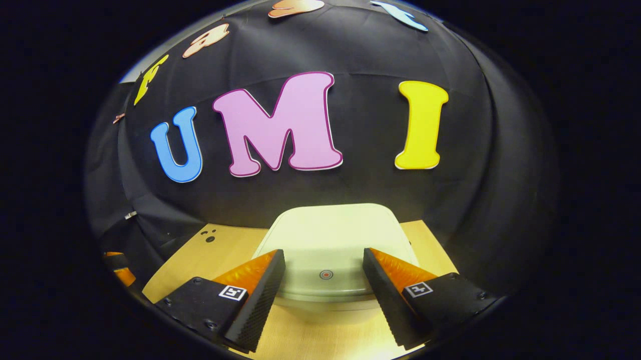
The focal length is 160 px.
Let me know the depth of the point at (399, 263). 0.107 m
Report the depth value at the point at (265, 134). 0.389 m
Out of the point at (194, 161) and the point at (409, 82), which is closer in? the point at (409, 82)
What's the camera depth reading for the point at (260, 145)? 0.406 m
